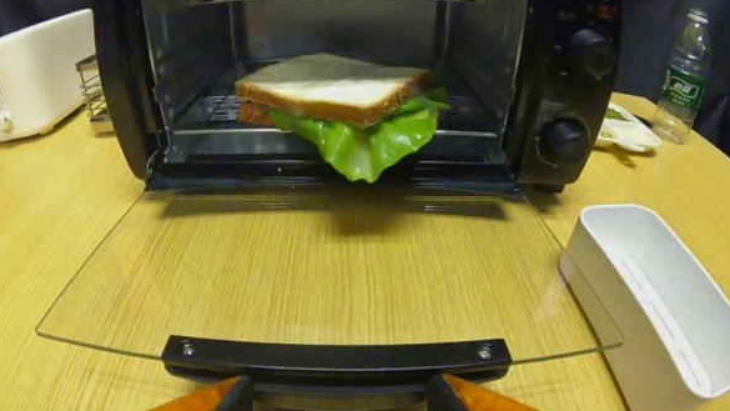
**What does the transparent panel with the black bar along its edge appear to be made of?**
The transparent panel appears to be made of glass.

**Quick one: the spot at <436, 138> nearer the lens than the white toaster seen at <26, 73>? True or false?**
true

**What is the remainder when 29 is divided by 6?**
The remainder is 5.

**Quick sanity check: the dark handle seen at <336, 357> more than 35cm out from the camera? True or false?**
false

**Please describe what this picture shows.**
The picture shows a sandwich with lettuce inside a black toaster oven whose door is lowered, on a table with several other items around it.

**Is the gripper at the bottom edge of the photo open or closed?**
It is open.

